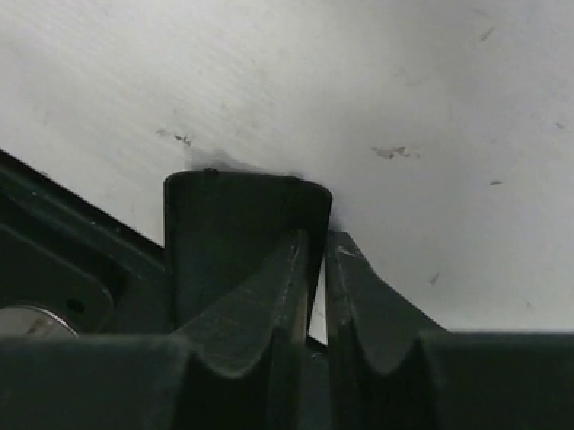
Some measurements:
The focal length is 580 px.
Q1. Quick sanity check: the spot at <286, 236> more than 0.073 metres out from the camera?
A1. Yes

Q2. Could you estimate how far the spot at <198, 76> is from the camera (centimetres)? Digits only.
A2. 13.2

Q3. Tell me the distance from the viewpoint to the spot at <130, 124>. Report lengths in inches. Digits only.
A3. 5.7

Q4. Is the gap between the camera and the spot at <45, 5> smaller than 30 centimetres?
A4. Yes

